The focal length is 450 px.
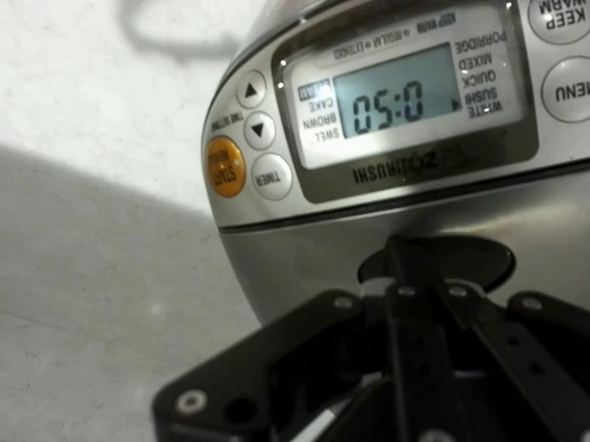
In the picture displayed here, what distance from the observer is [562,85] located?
138mm

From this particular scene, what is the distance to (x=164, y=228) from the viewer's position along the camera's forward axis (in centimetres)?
48.0

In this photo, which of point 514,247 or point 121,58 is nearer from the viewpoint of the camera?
point 514,247

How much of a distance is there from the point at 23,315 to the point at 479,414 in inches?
28.06

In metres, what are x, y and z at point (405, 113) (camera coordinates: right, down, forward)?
(0.038, -0.037, 0.155)

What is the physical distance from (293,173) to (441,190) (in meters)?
0.055

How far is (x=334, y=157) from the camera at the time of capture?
0.165 m

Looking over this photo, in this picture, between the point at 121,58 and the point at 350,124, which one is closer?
the point at 350,124

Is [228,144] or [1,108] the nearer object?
[228,144]

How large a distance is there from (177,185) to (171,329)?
10.71 inches

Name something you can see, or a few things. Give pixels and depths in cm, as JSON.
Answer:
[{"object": "dark oval button", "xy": [472, 261], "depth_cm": 16.0}]

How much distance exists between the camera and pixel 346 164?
0.163 meters

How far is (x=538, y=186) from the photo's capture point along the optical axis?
0.144 m

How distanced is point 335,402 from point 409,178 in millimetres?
80

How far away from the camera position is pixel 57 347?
653mm

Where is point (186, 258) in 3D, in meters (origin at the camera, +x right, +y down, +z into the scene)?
(-0.120, 0.041, 0.511)

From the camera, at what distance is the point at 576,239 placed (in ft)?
0.497

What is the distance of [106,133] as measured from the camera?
403 millimetres
